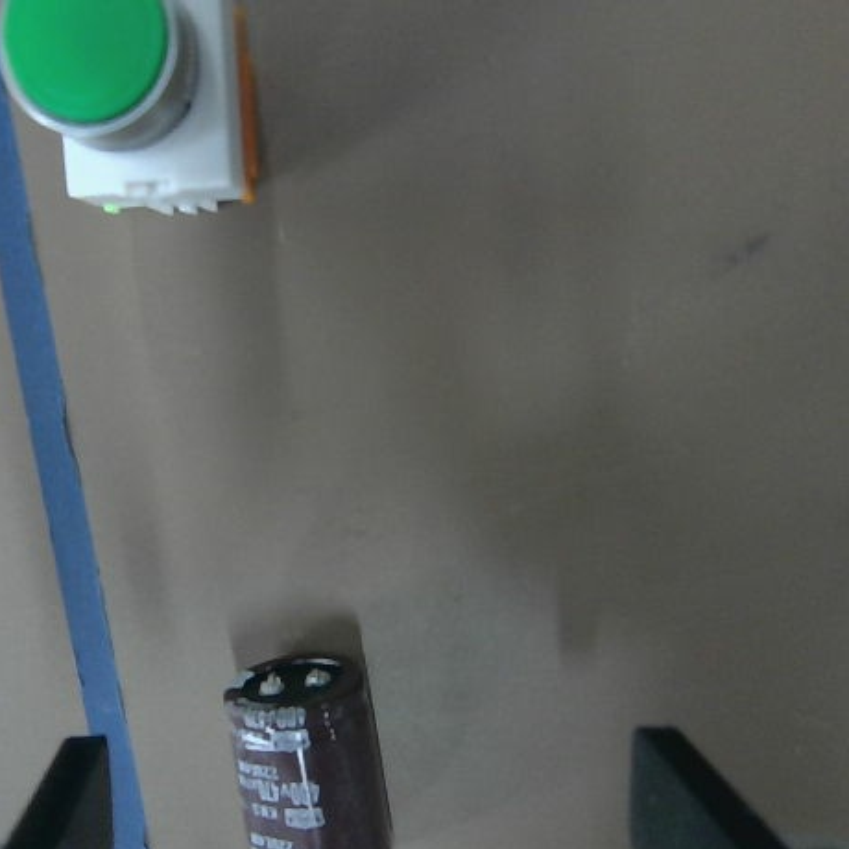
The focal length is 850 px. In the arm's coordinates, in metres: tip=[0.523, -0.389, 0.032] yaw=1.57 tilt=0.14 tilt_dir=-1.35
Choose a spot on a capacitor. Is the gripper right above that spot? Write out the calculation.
Capacitor: pixel (298, 709)
Going straight down, the gripper lands at: (367, 717)
Offset right in the picture: about -0.013 m
Offset up in the picture: about 0.005 m
Picture right, in the arm's axes = (cos(yaw), sin(yaw)) = (cos(1.57), sin(1.57)) = (0.001, 1.000)
Picture up, in the arm's axes = (-sin(yaw), cos(yaw)) = (-1.000, 0.001)
Move = offset right * picture right + offset up * picture up = -0.013 * (0.001, 1.000) + 0.005 * (-1.000, 0.001) = (-0.005, -0.013) m
Goal = tip + move = (0.523, -0.389) + (-0.005, -0.013) = (0.518, -0.402) m
Length of the move = sqrt((-0.005)^2 + (-0.013)^2) = 0.014 m
Lined up (within 0.02 m)? 0.014 < 0.02, so yes
